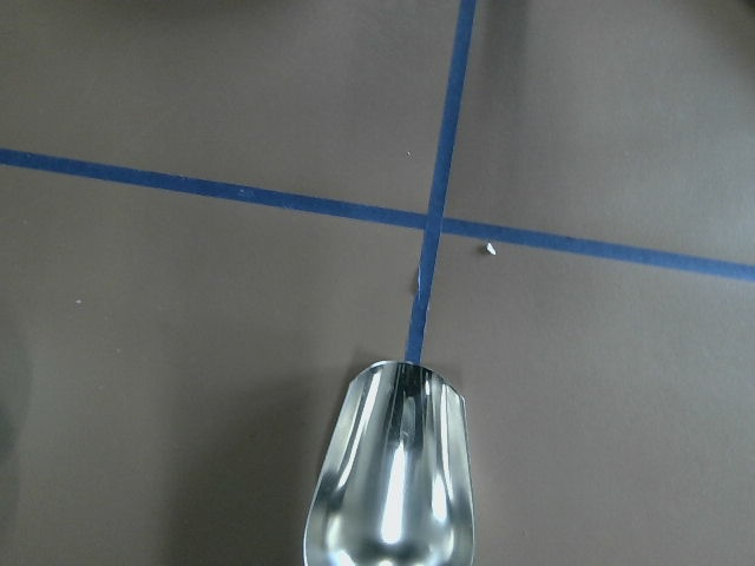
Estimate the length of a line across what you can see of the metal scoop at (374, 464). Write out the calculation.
True size: about 8.8 cm
Endpoints: (323, 464), (468, 464)
Size in the image = 468 - 323 = 145 px
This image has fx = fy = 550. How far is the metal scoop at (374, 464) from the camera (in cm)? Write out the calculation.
Depth = focal length * true size / size in the image = 550 * 8.8 / 145 = 33.4 cm
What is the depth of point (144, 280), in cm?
34.4
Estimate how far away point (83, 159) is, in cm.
34.3
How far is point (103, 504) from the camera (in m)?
0.345
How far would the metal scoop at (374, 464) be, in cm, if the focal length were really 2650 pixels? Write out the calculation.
Depth = focal length * true size / size in the image = 2650 * 8.8 / 145 = 160.8 cm
